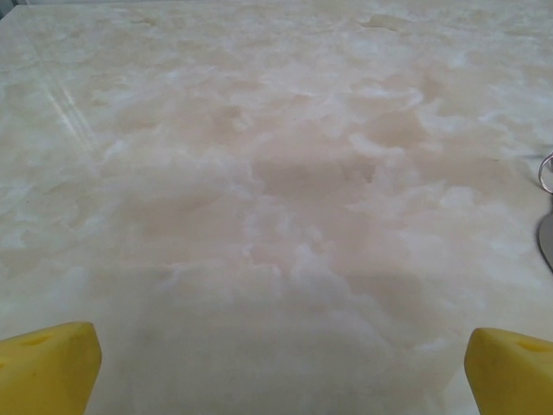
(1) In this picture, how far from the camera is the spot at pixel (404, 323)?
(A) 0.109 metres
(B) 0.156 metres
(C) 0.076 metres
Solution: B
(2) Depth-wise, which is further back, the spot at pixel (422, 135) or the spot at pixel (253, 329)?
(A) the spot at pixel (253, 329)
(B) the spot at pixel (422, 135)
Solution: B
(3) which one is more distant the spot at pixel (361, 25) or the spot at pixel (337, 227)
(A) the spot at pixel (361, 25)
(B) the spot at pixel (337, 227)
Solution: A
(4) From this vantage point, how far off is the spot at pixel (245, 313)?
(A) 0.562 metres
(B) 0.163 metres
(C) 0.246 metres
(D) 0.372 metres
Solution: B
